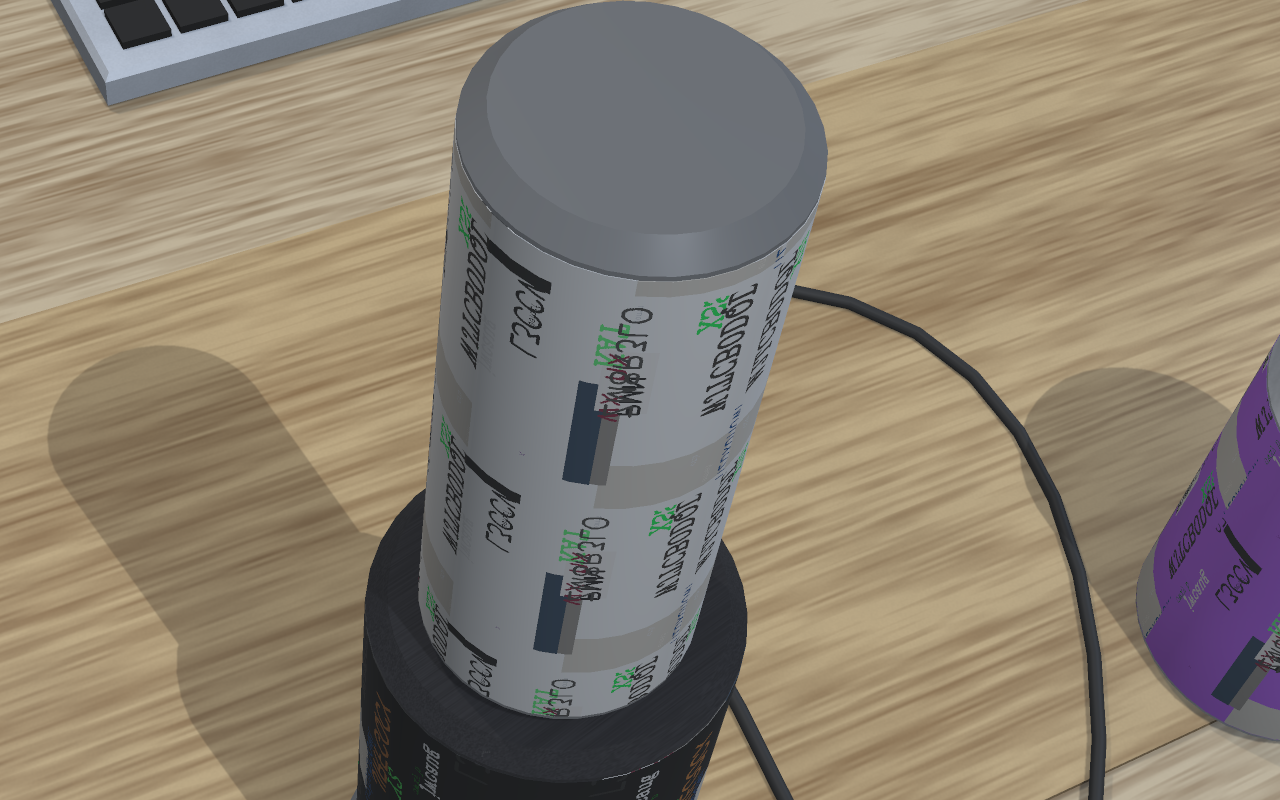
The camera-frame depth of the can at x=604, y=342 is 29.3 centimetres.
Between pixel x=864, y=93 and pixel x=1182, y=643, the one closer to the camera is pixel x=1182, y=643.
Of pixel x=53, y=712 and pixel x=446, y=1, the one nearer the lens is pixel x=53, y=712.
